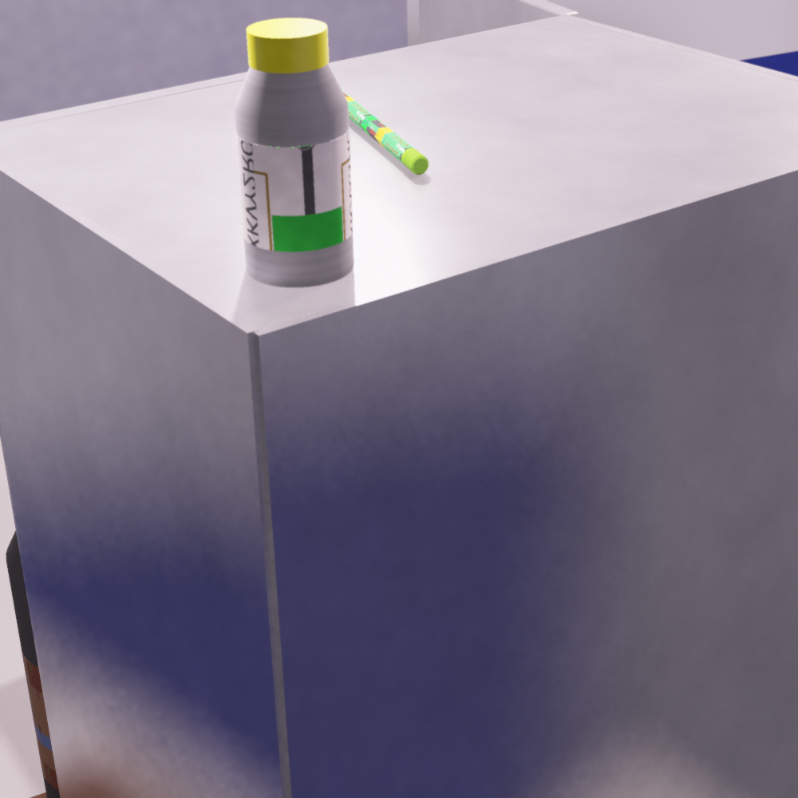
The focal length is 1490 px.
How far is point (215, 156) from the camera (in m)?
0.722
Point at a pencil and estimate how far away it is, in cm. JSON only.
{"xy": [387, 138], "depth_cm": 71.7}
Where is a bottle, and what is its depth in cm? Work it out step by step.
Location: (294, 158)
Edge pixels: (287, 18), (299, 287)
Apparent span = sqrt((299 - 287)^2 + (287 - 18)^2) = 269 px
Actual span: about 10.2 cm
Depth = focal length * actual span / apparent span = 1490 * 10.2 / 269 = 56.5 cm
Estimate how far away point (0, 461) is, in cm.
163.8
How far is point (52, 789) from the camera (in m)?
1.120
